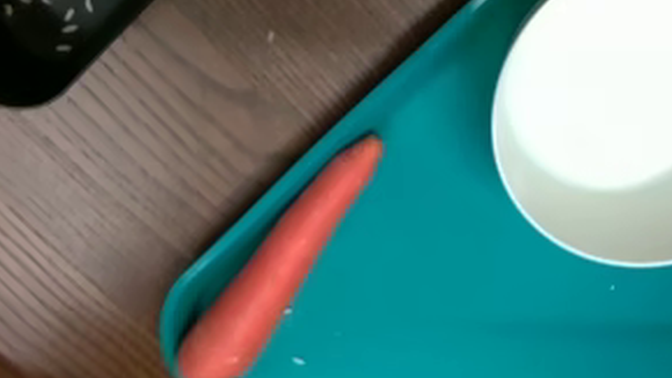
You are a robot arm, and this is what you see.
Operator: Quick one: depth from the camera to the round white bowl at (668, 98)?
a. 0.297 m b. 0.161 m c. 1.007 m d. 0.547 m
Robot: a
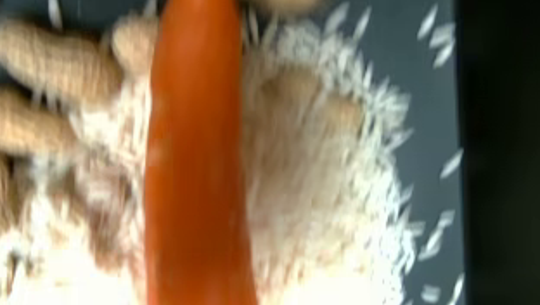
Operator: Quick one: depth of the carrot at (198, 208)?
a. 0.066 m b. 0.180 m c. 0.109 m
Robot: c
